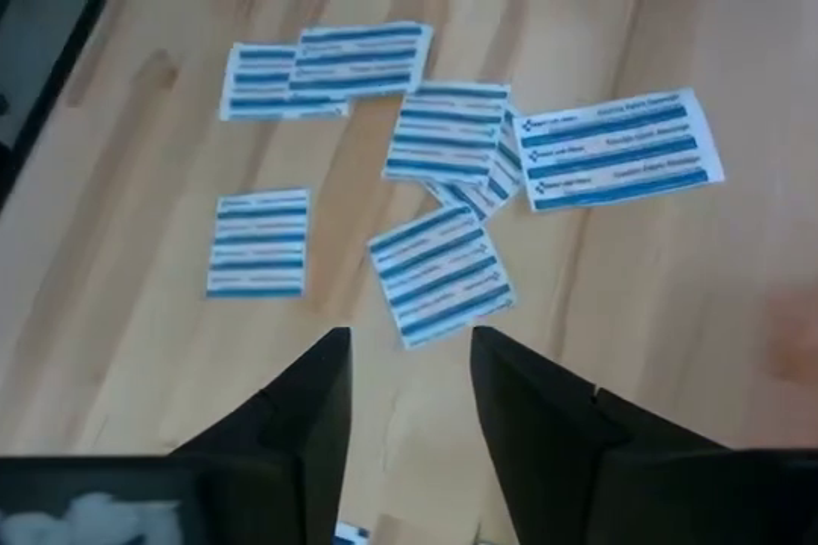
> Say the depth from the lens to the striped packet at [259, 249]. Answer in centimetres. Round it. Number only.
29
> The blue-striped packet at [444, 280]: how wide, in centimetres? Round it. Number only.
6
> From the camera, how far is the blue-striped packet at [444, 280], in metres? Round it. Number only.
0.25
